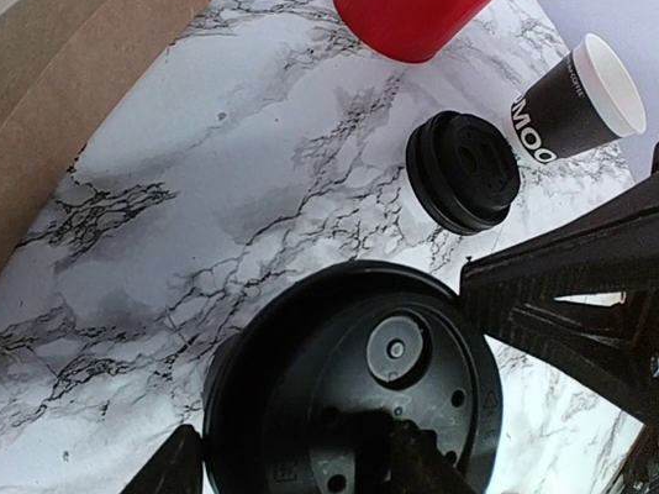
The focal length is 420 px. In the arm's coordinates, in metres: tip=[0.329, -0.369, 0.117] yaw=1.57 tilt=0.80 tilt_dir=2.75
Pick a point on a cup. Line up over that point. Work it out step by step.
Cup: pixel (584, 105)
Spot straight below the gripper: (295, 442)
Error right in the image ≈ 0.241 m
Error up in the image ≈ 0.177 m
Image right, in the arm's axes = (cos(yaw), sin(yaw)) = (cos(1.57), sin(1.57)) = (0.001, 1.000)
Image up, in the arm's axes = (-sin(yaw), cos(yaw)) = (-1.000, 0.001)
Move = error right × image right + error up × image up = 0.241 × (0.001, 1.000) + 0.177 × (-1.000, 0.001) = (-0.177, 0.241) m
Target = tip + move = (0.329, -0.369) + (-0.177, 0.241) = (0.152, -0.128) m
Length of the move = √((-0.177)² + 0.241²) = 0.299 m
Lined up before moving (within 0.02 m)? 0.299 ≥ 0.02, so no
